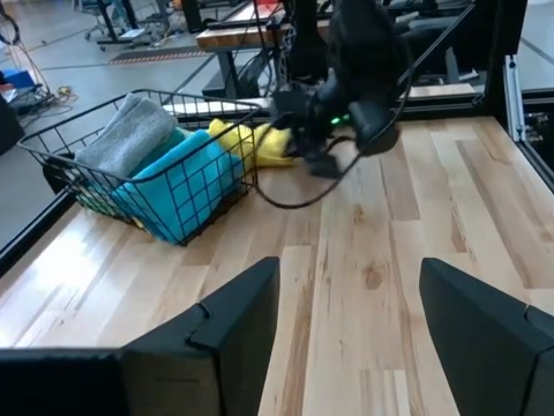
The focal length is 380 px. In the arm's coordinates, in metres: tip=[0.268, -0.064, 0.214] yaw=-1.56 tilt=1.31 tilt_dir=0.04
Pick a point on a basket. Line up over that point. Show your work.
Basket: at (152, 191)
Spot straight below the gripper: below the image
Error right in the image ≈ -0.232 m
Error up in the image ≈ 0.307 m
Image right, in the arm's axes = (cos(yaw), sin(yaw)) = (cos(-1.56), sin(-1.56)) = (0.011, -1.000)
Image up, in the arm's axes = (-sin(yaw), cos(yaw)) = (1.000, 0.011)
Move = error right · image right + error up · image up = -0.232 · (0.011, -1.000) + 0.307 · (1.000, 0.011) = (0.304, 0.235) m
Goal = tip + move = (0.268, -0.064) + (0.304, 0.235) = (0.572, 0.171) m
Distance to move = √(0.304² + 0.235²) = 0.384 m
Lined up before moving (within 0.02 m)? 0.384 ≥ 0.02, so no
